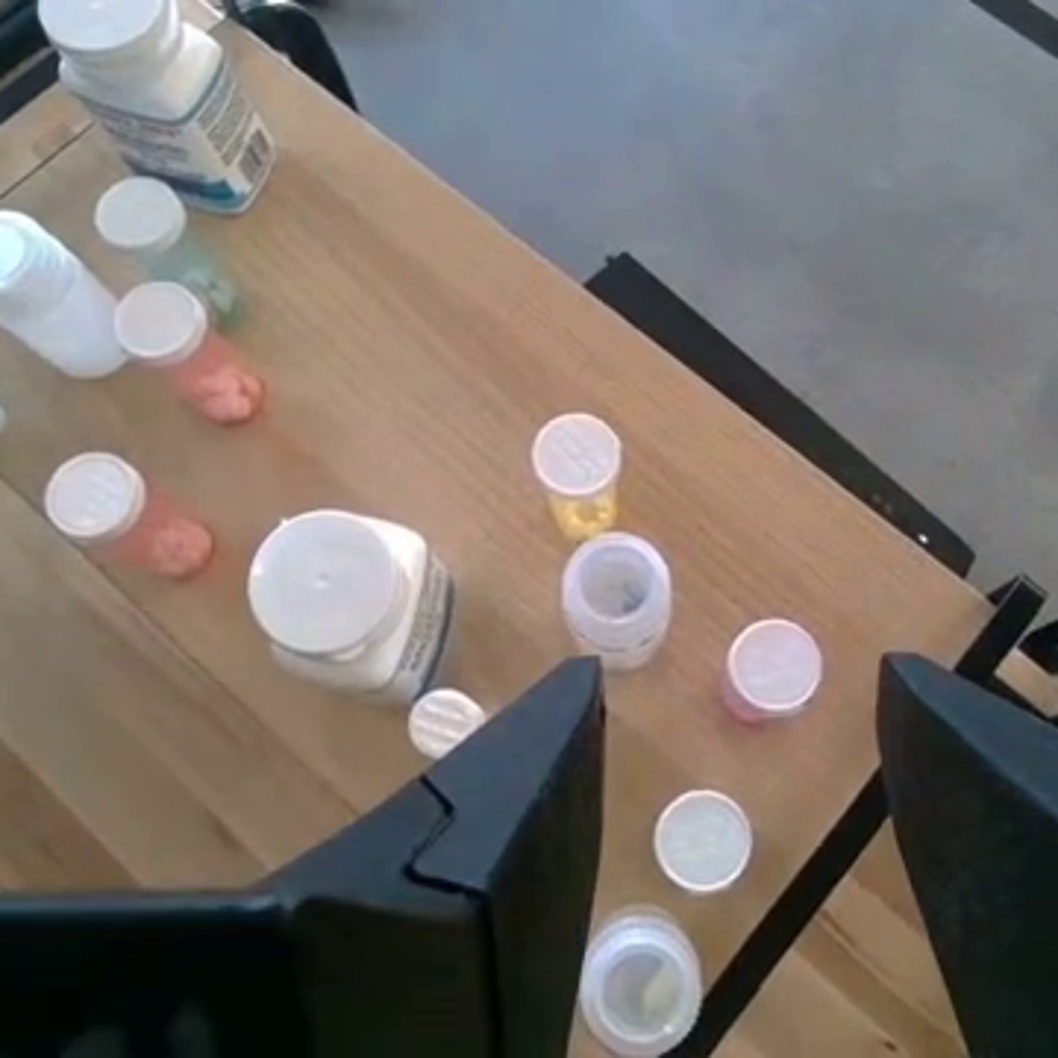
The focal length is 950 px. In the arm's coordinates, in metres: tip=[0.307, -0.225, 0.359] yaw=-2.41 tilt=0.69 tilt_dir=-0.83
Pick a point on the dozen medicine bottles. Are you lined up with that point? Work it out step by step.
Dozen medicine bottles: at (336, 601)
Where the gripper would land, going straight down: (704, 794)
Offset right in the image ≈ -0.099 m
Offset up in the image ≈ 0.046 m
Image right, in the arm's axes = (cos(yaw), sin(yaw)) = (cos(-2.41), sin(-2.41)) = (-0.744, -0.668)
Image up, in the arm's axes = (-sin(yaw), cos(yaw)) = (0.668, -0.744)
Move = offset right × image right + offset up × image up = -0.099 × (-0.744, -0.668) + 0.046 × (0.668, -0.744) = (0.104, 0.032) m
Target = tip + move = (0.307, -0.225) + (0.104, 0.032) = (0.411, -0.193) m
Length of the move = √(0.104² + 0.032²) = 0.109 m
Lined up (within 0.02 m)? 0.109 ≥ 0.02, so no
